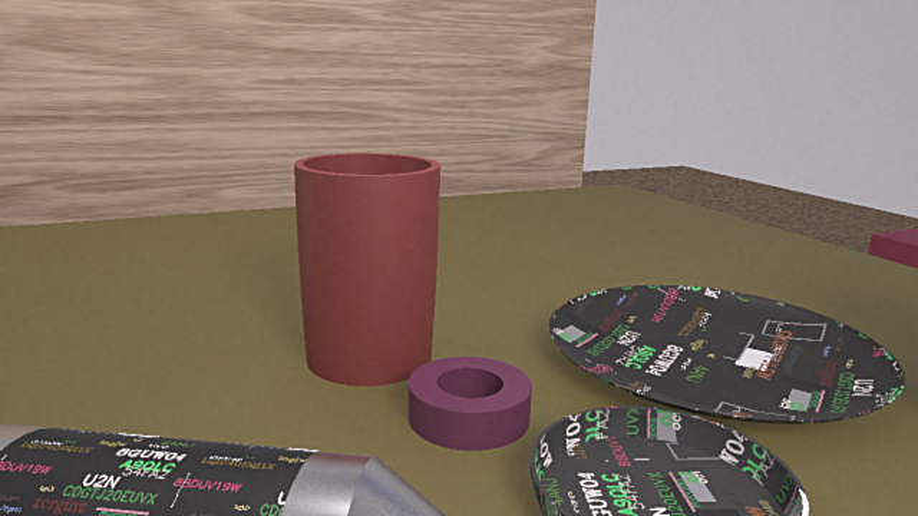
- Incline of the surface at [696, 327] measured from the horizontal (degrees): 0
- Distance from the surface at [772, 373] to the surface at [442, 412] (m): 0.20
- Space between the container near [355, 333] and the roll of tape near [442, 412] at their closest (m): 0.02
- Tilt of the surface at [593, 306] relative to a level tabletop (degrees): 24
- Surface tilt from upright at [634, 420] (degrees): 12
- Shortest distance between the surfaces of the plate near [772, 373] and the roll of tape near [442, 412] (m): 0.04
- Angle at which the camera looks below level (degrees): 17
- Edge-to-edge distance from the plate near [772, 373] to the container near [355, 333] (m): 0.07
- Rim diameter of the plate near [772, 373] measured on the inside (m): 0.19
